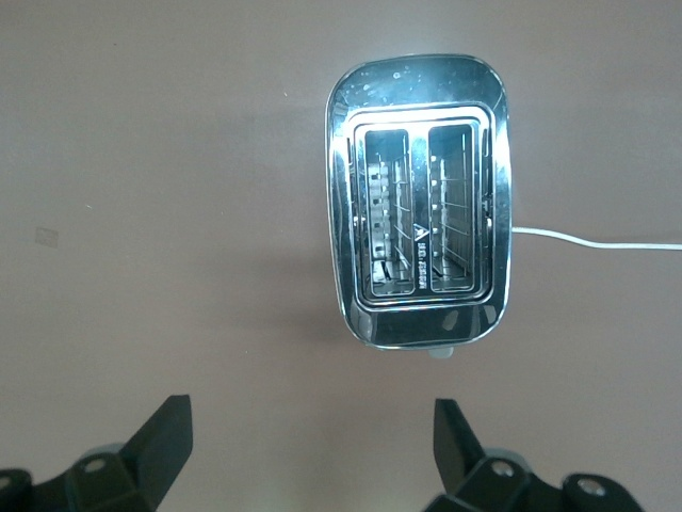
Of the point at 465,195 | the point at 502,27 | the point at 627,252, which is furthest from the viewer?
the point at 627,252

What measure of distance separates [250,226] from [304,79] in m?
0.195

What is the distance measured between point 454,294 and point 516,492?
0.904ft

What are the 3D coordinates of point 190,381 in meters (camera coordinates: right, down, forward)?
(-0.216, 0.174, 0.578)

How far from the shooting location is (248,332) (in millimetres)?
563

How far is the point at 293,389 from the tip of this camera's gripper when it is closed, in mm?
437

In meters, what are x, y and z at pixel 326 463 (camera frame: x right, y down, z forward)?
(-0.025, 0.300, 0.599)

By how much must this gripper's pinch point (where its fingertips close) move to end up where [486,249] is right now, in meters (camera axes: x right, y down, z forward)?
(0.135, -0.067, 0.196)

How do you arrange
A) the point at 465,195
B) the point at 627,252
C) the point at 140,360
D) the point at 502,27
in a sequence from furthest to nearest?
1. the point at 140,360
2. the point at 627,252
3. the point at 502,27
4. the point at 465,195

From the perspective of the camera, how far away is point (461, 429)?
0.125 m

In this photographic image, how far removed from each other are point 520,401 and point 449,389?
0.338ft

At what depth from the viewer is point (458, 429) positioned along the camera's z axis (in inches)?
4.90

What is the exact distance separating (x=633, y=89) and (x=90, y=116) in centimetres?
67.4

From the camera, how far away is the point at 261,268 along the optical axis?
1.794 ft

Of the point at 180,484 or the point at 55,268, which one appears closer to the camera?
the point at 55,268

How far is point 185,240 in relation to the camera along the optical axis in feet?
1.776

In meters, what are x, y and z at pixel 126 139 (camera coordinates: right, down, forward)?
(-0.276, -0.150, 0.519)

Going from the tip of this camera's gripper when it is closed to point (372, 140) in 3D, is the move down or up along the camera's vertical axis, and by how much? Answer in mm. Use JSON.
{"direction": "up", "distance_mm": 161}

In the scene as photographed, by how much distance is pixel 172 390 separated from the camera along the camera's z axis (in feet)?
1.906

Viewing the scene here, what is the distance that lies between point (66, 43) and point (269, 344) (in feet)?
1.486

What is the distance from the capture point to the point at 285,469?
60.2 cm

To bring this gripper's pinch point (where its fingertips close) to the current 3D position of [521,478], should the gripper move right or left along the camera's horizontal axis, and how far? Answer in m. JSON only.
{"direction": "right", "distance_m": 0.055}

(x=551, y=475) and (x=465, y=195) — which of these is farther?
(x=551, y=475)

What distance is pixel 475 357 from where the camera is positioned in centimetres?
56.6

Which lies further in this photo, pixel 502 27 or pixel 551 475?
pixel 551 475

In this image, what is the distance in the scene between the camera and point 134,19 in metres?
0.494

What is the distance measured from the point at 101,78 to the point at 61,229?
0.664ft
